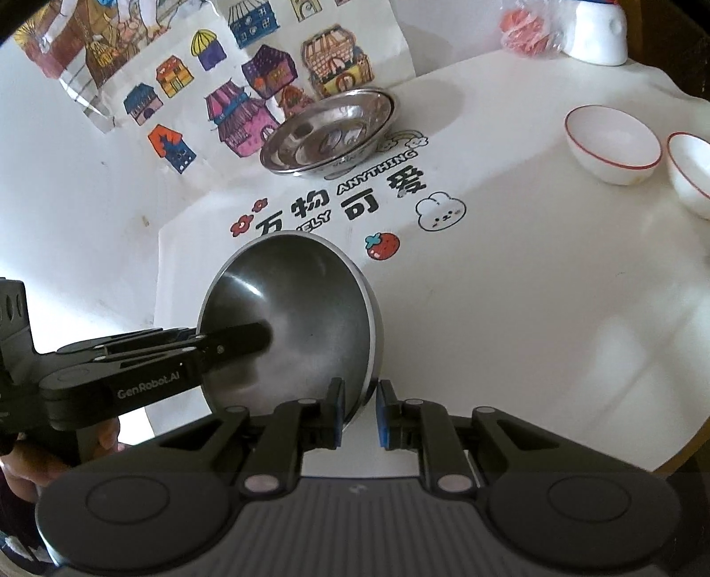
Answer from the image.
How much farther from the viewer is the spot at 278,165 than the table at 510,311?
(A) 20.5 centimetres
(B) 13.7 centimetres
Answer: B
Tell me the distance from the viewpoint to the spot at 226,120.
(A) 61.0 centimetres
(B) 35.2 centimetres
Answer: B
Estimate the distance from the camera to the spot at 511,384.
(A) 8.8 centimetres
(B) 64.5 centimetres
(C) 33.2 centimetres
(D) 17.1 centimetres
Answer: D
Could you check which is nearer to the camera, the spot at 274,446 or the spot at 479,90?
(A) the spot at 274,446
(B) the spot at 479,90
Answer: A
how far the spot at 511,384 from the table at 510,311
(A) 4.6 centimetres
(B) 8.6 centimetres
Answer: A
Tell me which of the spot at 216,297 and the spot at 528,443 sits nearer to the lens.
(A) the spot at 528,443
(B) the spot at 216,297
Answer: A
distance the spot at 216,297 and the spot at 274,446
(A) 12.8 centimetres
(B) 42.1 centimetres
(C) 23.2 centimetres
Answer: A
